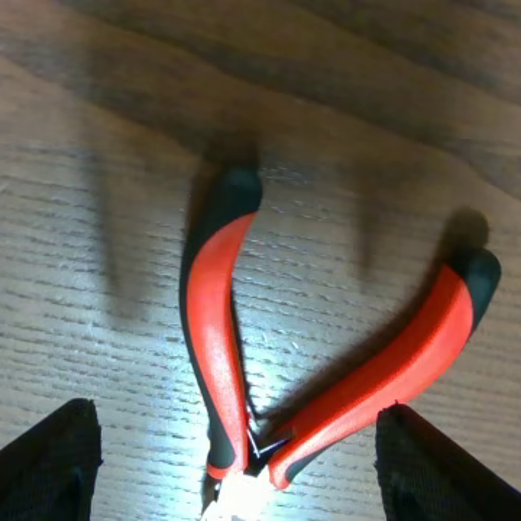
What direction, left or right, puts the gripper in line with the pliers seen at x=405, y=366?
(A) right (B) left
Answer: A
